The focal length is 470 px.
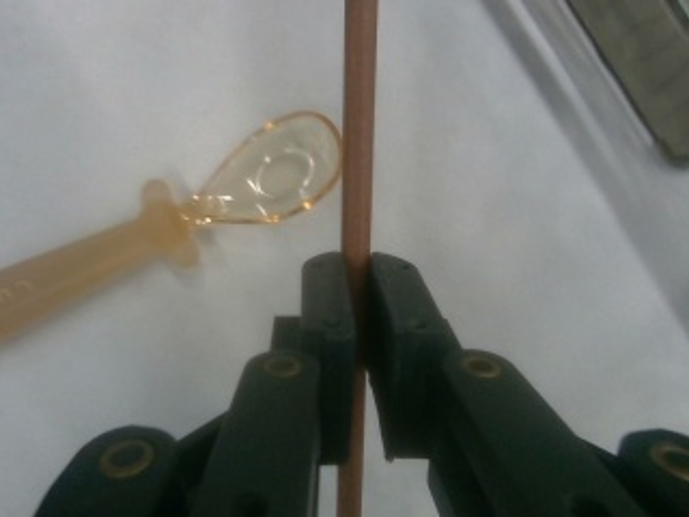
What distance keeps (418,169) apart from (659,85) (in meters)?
0.075

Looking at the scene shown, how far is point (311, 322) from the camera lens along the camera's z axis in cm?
7.7

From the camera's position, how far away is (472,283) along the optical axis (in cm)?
15.4

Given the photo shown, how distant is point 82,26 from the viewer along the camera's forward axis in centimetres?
13.7

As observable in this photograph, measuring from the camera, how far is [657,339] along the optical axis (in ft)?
0.536

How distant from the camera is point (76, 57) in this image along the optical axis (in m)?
0.137

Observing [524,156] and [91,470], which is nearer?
[91,470]

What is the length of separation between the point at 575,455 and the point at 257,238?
0.357ft

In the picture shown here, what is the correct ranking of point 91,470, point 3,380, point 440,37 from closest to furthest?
point 91,470, point 3,380, point 440,37

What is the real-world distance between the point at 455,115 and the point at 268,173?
0.209 ft

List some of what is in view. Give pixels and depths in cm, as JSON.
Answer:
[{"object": "translucent amber spoon", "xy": [117, 259], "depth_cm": 13.0}, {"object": "brown chopstick", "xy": [356, 130], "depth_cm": 8.8}]

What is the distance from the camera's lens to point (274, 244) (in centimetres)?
14.5

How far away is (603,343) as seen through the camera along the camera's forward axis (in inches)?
6.32

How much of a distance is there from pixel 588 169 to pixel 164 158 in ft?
0.452

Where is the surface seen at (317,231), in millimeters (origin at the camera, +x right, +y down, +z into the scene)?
(-9, -8, 147)

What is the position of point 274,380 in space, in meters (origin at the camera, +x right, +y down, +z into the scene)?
(-0.010, 0.017, 0.066)

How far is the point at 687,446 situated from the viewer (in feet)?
0.195
